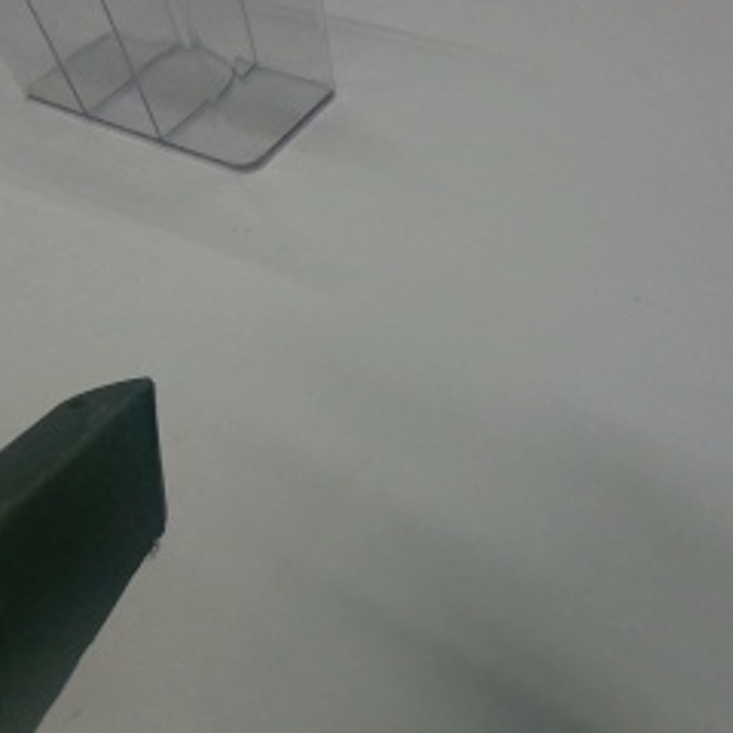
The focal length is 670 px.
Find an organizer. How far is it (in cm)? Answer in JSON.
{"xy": [193, 71], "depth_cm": 24.5}
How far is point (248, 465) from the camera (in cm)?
16.7
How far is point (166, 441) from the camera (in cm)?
17.4
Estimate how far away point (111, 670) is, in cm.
14.0
